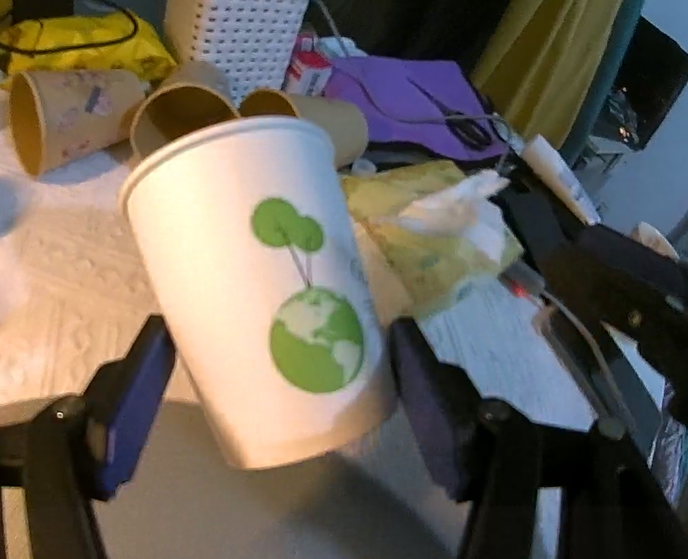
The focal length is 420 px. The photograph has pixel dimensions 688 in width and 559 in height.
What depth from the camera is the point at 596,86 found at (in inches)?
31.76

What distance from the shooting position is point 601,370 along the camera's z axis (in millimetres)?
290

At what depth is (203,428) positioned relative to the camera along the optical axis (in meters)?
0.178

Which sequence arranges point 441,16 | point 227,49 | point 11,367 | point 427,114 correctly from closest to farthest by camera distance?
point 11,367, point 227,49, point 427,114, point 441,16

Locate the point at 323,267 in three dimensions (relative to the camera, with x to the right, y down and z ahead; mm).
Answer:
(-5, -3, 102)

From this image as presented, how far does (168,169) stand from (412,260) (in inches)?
6.11

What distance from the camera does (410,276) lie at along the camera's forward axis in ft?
0.733

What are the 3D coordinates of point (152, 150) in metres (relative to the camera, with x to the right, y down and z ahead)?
(-0.131, -0.087, 0.258)

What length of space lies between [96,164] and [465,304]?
0.280 m

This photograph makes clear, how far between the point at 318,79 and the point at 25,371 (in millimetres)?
329

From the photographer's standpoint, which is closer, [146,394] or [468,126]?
[146,394]

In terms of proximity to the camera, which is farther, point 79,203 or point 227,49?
point 227,49

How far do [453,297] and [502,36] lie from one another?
796mm

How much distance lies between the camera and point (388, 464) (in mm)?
206

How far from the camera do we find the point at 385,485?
197 millimetres

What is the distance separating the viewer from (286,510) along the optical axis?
17.1 centimetres

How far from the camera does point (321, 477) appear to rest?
187 millimetres

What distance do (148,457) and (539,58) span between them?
984 mm

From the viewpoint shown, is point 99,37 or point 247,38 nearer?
point 99,37

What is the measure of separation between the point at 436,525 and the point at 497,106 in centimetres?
92.4

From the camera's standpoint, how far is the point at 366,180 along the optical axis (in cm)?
26.6

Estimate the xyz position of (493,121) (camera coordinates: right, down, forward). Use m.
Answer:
(0.178, -0.174, 0.440)

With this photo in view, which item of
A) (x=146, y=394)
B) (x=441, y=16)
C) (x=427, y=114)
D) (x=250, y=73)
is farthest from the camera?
(x=441, y=16)
